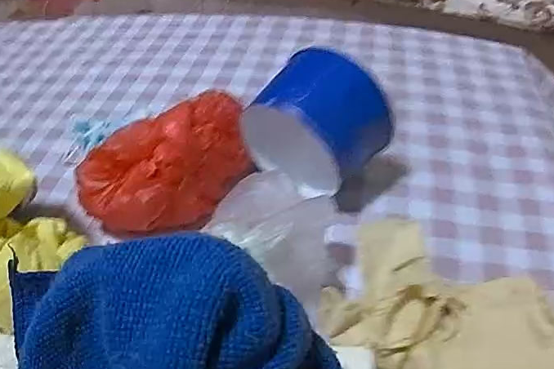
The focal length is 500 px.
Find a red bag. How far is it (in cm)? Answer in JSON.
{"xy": [164, 171], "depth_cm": 26.8}
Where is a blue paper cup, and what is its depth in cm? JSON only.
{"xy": [323, 116], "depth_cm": 24.6}
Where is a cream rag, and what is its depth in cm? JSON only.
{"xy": [491, 352], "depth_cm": 17.3}
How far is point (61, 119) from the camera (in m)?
0.402
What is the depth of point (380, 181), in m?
0.298
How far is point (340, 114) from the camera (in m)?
0.247
